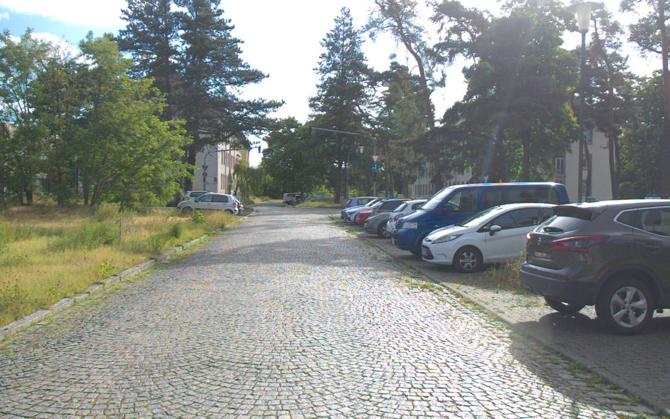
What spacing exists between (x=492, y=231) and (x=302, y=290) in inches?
221

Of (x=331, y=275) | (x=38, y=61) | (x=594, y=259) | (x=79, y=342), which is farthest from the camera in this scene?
(x=38, y=61)

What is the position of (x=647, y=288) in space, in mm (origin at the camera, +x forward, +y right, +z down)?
(7703, 3797, 912)

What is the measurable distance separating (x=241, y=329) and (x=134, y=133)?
30171 millimetres

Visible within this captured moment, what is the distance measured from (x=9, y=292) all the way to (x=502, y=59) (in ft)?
124

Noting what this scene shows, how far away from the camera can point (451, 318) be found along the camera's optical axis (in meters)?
8.38

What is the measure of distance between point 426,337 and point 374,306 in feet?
6.57

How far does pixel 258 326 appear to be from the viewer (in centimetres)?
737

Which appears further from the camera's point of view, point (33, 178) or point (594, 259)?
point (33, 178)

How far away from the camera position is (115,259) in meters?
13.5

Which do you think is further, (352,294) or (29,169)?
(29,169)

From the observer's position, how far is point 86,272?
11.4 meters

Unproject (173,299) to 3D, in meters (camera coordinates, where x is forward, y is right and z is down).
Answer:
(9.44, -2.41, 1.28)

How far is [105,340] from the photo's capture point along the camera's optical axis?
6709mm

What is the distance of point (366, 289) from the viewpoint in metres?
10.7

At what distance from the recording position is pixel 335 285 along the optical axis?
11130 millimetres

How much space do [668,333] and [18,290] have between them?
8239mm

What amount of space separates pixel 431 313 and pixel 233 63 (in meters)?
52.9

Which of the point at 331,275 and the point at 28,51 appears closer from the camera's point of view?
the point at 331,275

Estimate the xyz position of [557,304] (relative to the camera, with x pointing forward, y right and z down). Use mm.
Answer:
(9240, 3246, 1316)

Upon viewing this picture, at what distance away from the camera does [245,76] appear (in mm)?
58540

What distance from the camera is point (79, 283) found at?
10.1m

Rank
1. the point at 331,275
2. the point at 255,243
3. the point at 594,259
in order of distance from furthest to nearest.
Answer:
the point at 255,243 > the point at 331,275 > the point at 594,259
